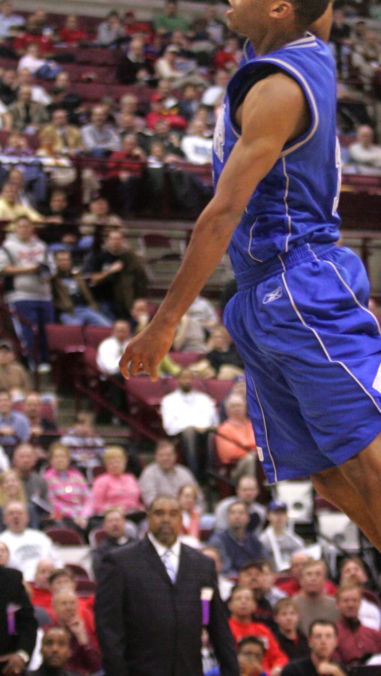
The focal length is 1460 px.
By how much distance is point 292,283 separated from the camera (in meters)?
3.78

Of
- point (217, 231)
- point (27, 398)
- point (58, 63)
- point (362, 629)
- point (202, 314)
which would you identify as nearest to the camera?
point (217, 231)

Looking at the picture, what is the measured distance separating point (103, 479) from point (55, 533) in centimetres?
68

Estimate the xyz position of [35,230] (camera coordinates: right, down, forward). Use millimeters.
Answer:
(-1453, -1005, 13727)

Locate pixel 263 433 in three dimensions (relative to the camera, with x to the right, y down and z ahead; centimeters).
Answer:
(20, 26, 400)

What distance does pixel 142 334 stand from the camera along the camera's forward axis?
3.61m

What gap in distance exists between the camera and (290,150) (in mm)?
3765

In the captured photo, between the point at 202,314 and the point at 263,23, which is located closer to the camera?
the point at 263,23

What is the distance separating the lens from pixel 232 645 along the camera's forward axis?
26.8 feet

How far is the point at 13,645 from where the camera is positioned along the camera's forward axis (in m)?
8.00

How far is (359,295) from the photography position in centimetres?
384

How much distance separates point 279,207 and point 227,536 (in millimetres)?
6997

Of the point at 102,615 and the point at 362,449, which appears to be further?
the point at 102,615

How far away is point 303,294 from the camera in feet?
12.3

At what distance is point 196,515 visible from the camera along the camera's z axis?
10786 millimetres

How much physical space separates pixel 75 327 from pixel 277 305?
31.2 ft

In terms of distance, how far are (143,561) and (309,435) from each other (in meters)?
4.29

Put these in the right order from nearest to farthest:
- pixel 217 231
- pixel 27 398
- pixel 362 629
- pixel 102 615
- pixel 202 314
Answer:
pixel 217 231 < pixel 102 615 < pixel 362 629 < pixel 27 398 < pixel 202 314

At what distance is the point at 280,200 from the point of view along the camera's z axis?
383 centimetres

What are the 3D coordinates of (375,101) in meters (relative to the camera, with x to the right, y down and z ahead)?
(2.56, -3.28, 20.19)

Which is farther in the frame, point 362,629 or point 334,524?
point 334,524

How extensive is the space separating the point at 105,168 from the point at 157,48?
400 cm

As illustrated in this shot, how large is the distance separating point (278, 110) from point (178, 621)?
15.7ft
